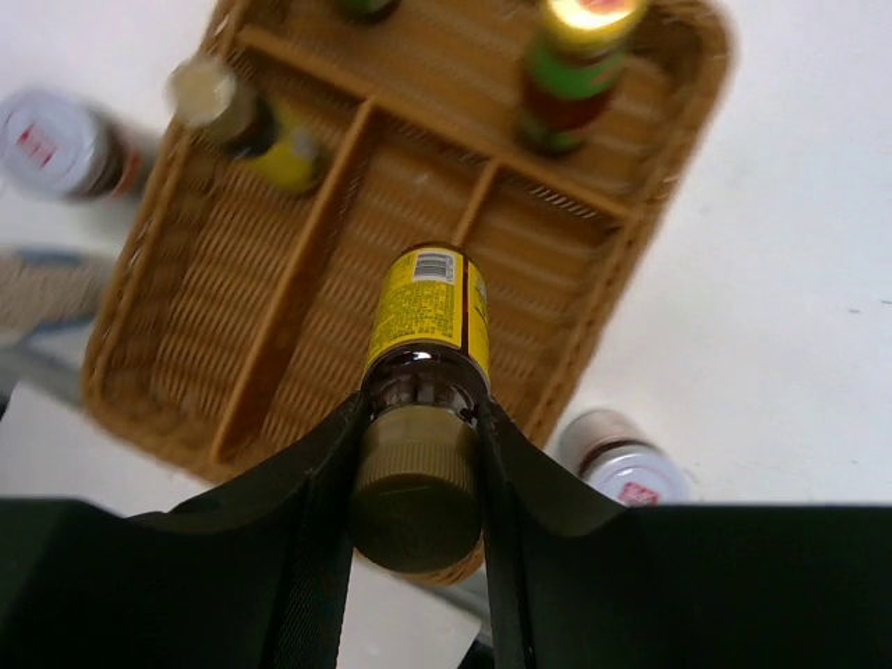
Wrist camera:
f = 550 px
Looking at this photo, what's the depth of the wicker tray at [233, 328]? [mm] 402 mm
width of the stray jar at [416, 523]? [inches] 1.0 in
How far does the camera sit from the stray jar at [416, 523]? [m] 0.106 m
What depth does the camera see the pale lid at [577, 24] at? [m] 0.188 m
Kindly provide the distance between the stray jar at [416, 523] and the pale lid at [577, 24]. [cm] 17.5 cm
